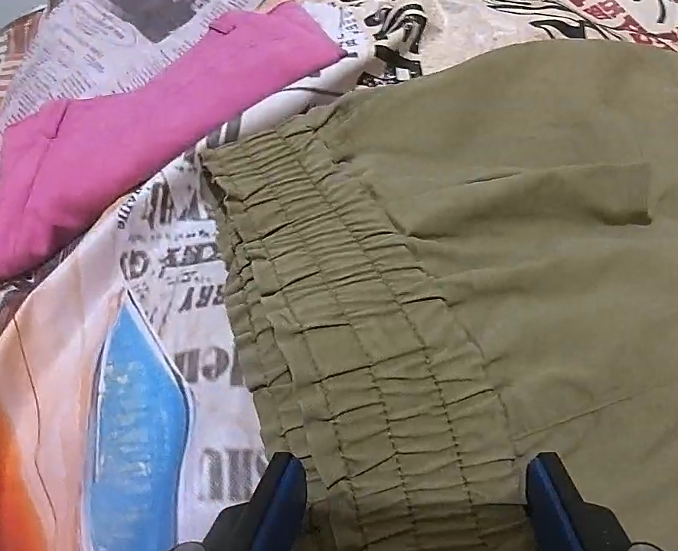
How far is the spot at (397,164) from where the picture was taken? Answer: Around 18.9 centimeters
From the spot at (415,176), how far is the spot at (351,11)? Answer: Around 20.8 centimeters
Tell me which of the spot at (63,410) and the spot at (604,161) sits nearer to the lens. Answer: The spot at (63,410)
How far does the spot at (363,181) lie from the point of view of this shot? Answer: Around 18.0 centimeters
